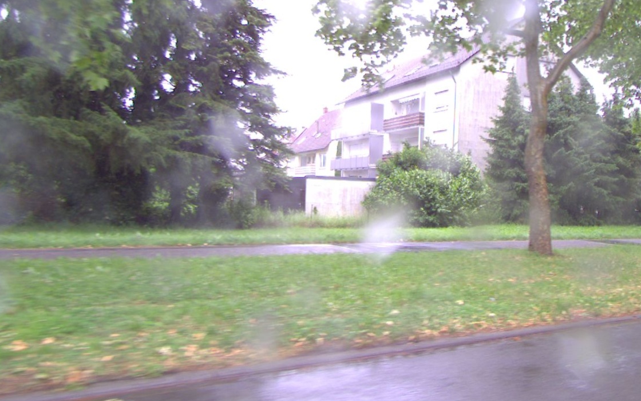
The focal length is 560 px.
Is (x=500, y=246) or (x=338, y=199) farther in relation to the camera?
(x=338, y=199)

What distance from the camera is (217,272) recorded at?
8605mm

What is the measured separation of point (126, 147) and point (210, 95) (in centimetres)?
477

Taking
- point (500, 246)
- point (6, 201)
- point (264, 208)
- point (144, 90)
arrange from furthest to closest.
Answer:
point (264, 208) → point (144, 90) → point (6, 201) → point (500, 246)

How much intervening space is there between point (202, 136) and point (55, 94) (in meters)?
5.73

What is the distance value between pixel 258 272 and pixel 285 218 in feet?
57.5

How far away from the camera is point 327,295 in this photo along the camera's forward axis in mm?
7456

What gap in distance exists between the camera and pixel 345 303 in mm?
7095

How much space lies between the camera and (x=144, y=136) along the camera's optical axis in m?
17.9

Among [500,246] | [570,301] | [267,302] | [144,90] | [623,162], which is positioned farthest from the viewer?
[623,162]

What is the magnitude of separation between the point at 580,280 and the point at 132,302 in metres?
7.14

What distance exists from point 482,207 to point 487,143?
803cm

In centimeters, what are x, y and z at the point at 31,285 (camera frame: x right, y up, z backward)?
(-352, -100, -712)

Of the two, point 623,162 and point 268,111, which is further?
point 623,162

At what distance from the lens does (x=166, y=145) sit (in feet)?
69.7

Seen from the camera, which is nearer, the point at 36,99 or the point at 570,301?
the point at 570,301

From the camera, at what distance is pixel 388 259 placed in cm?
1060

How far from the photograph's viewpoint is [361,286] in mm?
7918

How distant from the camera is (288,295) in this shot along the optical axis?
7.16 meters

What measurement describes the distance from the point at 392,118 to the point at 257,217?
25.2m

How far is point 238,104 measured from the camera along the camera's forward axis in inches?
990

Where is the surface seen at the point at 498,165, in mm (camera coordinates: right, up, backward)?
(11110, 2109, -34475)

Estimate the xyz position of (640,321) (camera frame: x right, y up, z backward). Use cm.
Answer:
(463, -167, -785)
